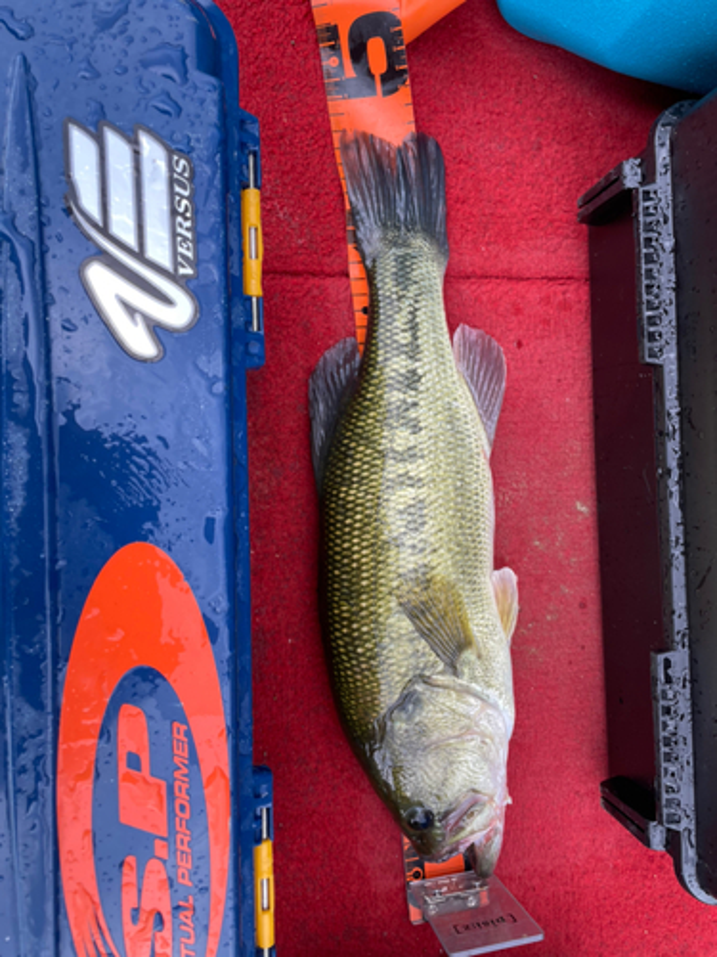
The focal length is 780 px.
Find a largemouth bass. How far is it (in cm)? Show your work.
Position in the image: (413, 521)
Edges: (385, 142), (442, 854)
Apparent size = √((442 - 385)² + (854 - 142)²) = 714 px
Physical size ≈ 40.0 cm
Distance from the camera = focal length · physical size / apparent size = 780 · 40.0 / 714 = 43.7 cm
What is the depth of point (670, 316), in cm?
45.1
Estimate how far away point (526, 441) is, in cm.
52.3
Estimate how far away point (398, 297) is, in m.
0.45
